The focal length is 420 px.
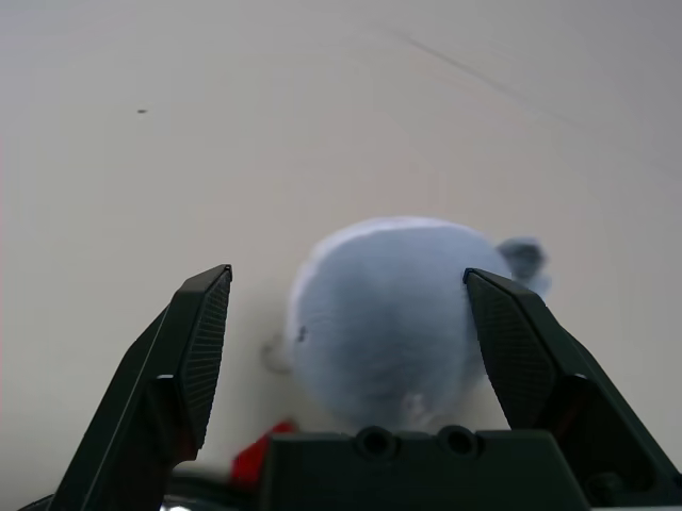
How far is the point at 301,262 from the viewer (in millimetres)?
193

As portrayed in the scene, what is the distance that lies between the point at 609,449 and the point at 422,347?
0.065 metres

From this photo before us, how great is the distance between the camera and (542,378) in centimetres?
8.6

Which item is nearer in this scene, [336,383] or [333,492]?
[333,492]

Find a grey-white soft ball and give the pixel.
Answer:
(388, 308)

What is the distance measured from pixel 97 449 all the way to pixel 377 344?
0.087 m

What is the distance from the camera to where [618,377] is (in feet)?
0.620

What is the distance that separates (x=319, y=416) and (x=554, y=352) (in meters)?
0.106

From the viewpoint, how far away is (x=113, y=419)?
70mm

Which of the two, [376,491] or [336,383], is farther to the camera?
[336,383]

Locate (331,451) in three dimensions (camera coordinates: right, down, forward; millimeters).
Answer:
(0, 29, 62)

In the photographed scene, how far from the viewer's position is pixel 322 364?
136 millimetres

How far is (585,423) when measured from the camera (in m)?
0.080

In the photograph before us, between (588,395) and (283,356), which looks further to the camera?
(283,356)

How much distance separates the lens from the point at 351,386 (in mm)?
135

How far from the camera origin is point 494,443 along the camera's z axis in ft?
0.209

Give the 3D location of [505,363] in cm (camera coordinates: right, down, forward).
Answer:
(4.2, 2.7, 10.4)
